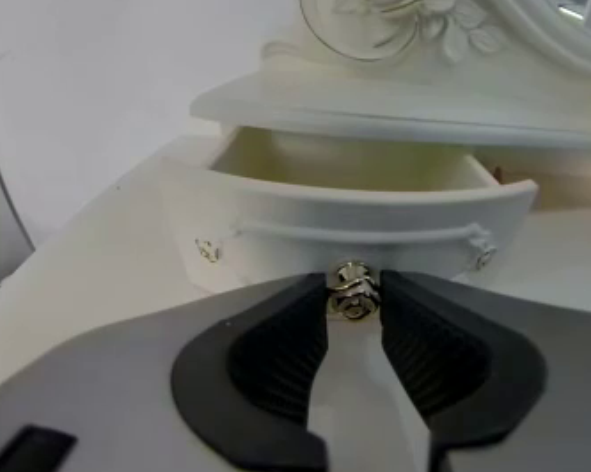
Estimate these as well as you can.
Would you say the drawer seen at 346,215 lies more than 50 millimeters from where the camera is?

Yes

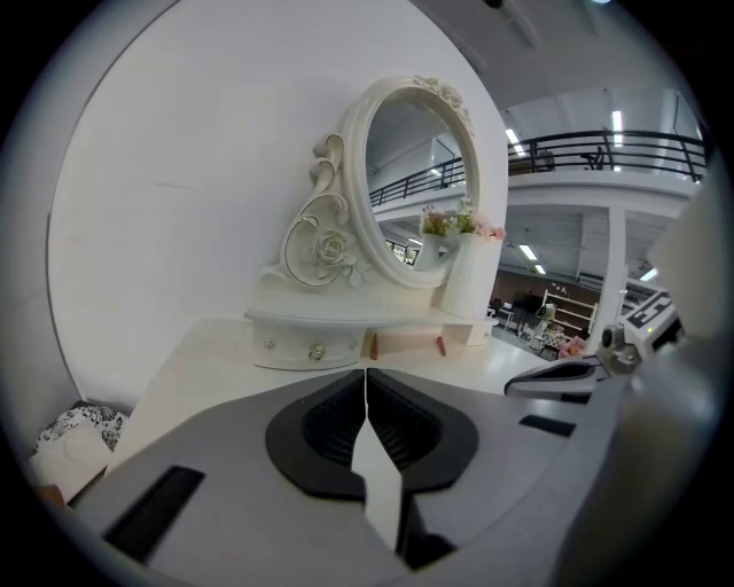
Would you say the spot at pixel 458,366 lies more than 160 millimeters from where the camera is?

Yes

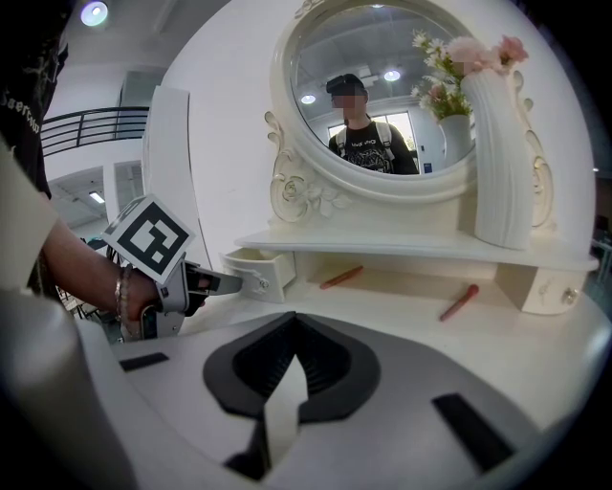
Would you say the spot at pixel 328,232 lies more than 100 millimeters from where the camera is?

Yes

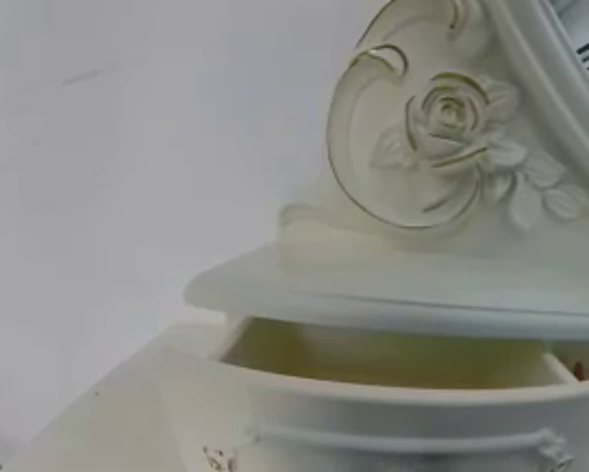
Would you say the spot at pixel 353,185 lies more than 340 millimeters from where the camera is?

No

